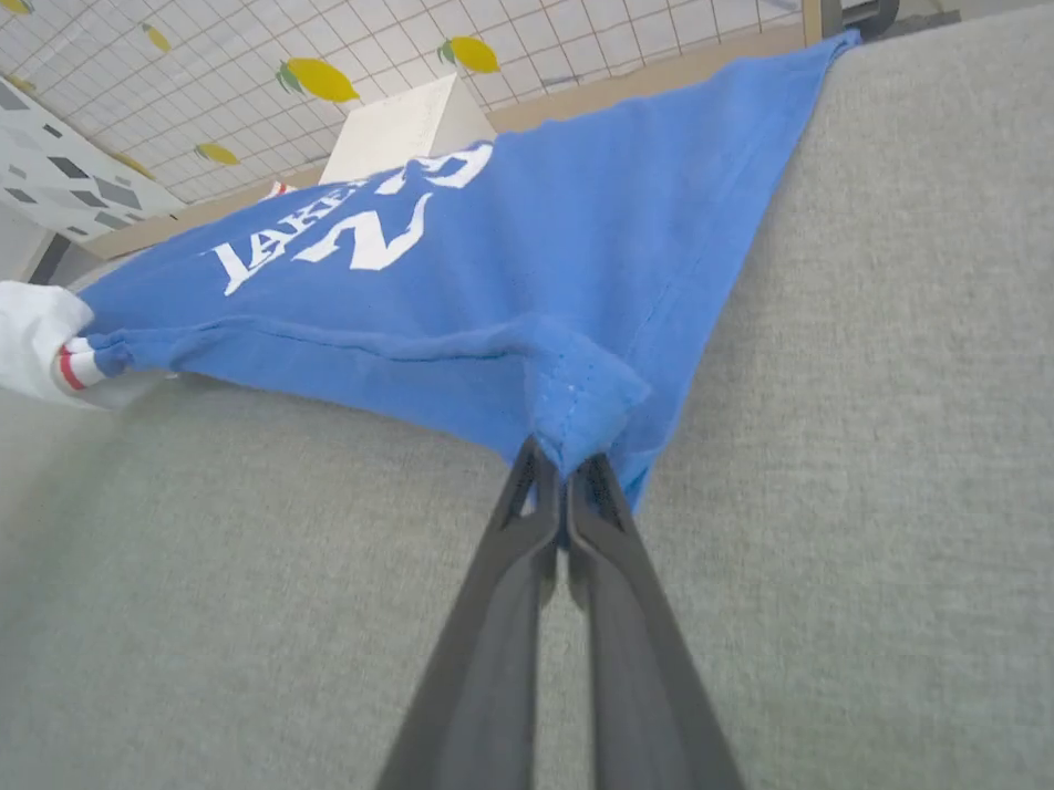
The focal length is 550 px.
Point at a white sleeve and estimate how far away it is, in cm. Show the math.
Location: (11, 339)
Endpoints: (30, 398), (63, 287)
Apparent span = √((63 - 30)² + (398 - 287)²) = 116 px
Actual span ≈ 5.5 cm
Depth = focal length × actual span / apparent span = 550 × 5.5 / 116 = 26.1 cm
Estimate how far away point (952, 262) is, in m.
0.163
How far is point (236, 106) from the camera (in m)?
0.919
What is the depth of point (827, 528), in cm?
14.4
